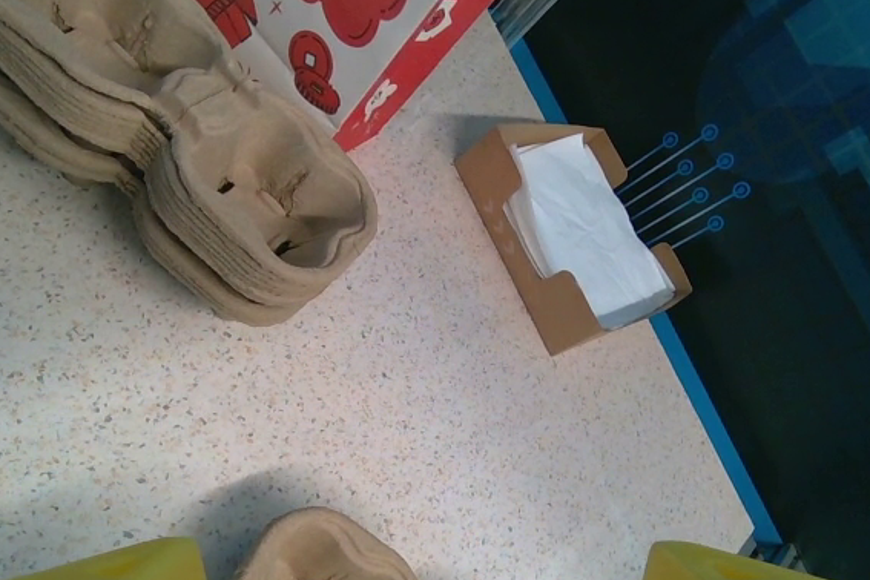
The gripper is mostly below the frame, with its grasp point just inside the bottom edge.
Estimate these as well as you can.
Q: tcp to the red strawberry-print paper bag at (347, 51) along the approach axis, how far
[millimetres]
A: Approx. 334 millimetres
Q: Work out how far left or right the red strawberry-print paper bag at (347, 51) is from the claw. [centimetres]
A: Left 4.8 centimetres
